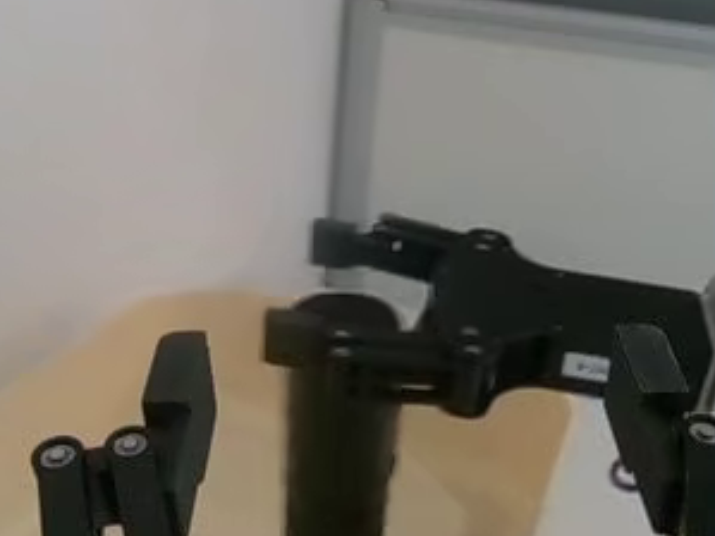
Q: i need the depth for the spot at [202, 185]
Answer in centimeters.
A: The depth is 66.4 centimeters.
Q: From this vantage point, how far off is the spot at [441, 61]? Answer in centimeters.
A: 78.4 centimeters from the camera.
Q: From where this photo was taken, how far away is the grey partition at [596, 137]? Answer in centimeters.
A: The depth is 76.2 centimeters.
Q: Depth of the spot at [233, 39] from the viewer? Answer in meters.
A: 0.657 meters.
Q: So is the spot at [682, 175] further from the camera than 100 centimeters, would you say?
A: no
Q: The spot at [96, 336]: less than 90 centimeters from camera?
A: yes
